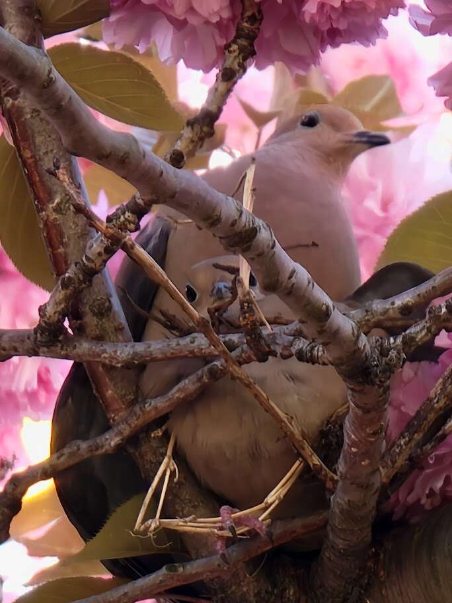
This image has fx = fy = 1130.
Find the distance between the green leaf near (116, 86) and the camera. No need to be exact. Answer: Looking through the camera, the green leaf near (116, 86) is about 47 cm away.
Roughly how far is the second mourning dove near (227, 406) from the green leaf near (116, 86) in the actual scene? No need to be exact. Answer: The real-world distance between the second mourning dove near (227, 406) and the green leaf near (116, 86) is approximately 14 cm.
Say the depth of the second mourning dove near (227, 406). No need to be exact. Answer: From the lens, the second mourning dove near (227, 406) is about 45 cm away.
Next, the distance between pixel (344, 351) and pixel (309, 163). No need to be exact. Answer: The segment joining pixel (344, 351) and pixel (309, 163) has a length of 19 cm.
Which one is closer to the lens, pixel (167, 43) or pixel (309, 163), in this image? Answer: Between pixel (167, 43) and pixel (309, 163), the one that comes first in depth is pixel (167, 43).
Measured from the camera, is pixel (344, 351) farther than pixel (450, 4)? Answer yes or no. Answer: No
